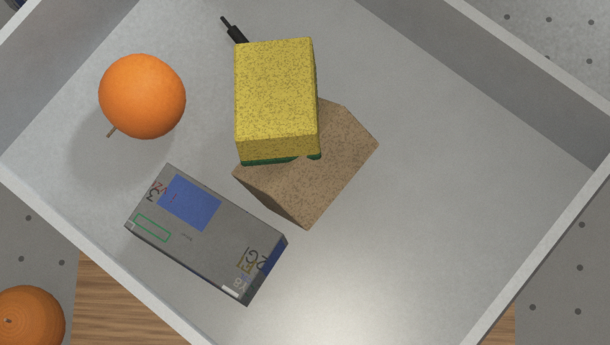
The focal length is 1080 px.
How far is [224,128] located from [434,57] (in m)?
0.178

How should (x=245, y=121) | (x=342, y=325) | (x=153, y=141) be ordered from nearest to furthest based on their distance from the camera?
1. (x=245, y=121)
2. (x=342, y=325)
3. (x=153, y=141)

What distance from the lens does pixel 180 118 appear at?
0.875 meters

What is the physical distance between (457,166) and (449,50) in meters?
0.090

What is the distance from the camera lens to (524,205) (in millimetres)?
830

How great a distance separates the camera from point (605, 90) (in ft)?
2.795

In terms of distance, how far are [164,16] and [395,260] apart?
280 mm

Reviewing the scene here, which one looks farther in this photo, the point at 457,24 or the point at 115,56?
the point at 115,56

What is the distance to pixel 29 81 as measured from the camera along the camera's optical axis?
0.842 m

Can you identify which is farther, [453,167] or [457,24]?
[453,167]

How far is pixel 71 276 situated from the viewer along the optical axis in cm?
85.1

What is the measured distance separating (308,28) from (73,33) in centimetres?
18.8

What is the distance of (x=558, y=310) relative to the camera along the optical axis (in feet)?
2.659

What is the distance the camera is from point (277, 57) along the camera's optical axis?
0.792 m

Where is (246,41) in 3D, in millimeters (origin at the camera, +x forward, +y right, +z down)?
(878, -47, -106)

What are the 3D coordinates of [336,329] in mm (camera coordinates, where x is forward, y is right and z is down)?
(819, 24, 119)

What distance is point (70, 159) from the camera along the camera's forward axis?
0.874m

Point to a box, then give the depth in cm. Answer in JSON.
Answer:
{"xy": [207, 233], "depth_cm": 80.9}
